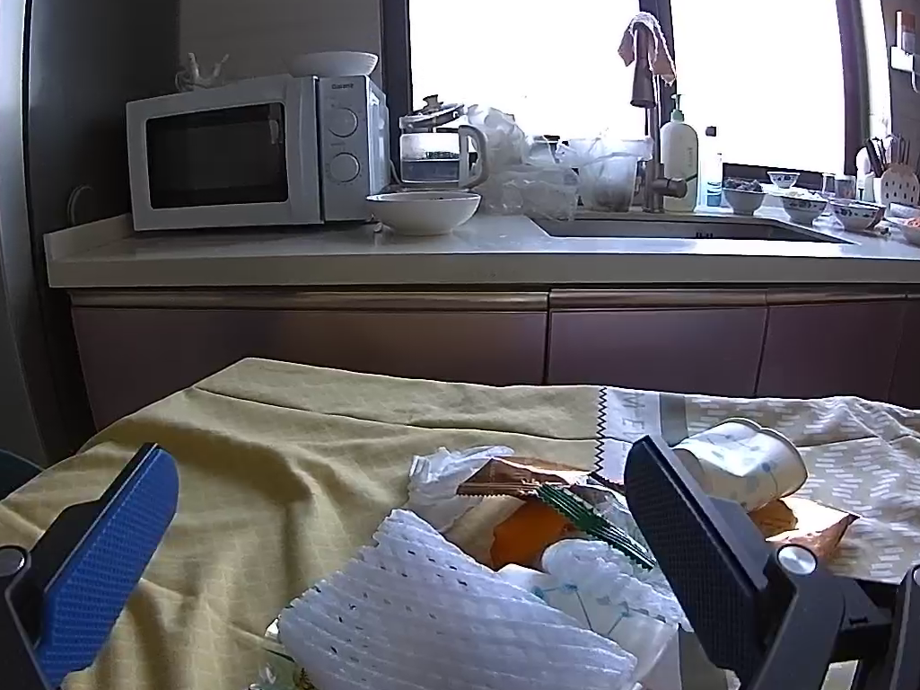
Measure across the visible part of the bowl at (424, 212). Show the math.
True span: about 16.2 cm
Opposite edges: (372, 213), (475, 213)
Span in pixels = 475 - 372 = 103 px
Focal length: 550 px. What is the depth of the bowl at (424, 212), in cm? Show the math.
Distance from the camera = focal length * true span / span in pixels = 550 * 16.2 / 103 = 86.5 cm
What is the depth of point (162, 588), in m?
0.242
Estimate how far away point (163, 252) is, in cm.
78.1
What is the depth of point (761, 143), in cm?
126.0
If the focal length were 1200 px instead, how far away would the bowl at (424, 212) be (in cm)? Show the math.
Distance from the camera = focal length * true span / span in pixels = 1200 * 16.2 / 103 = 188.7 cm
